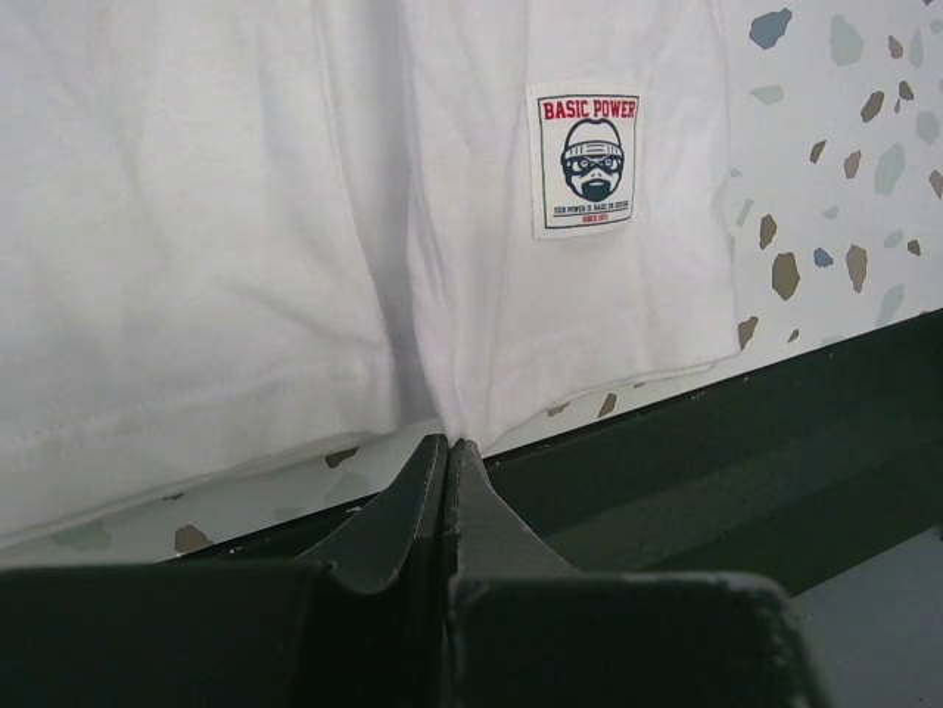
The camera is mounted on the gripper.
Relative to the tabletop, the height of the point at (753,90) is 0 centimetres.
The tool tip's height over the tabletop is 3 centimetres.
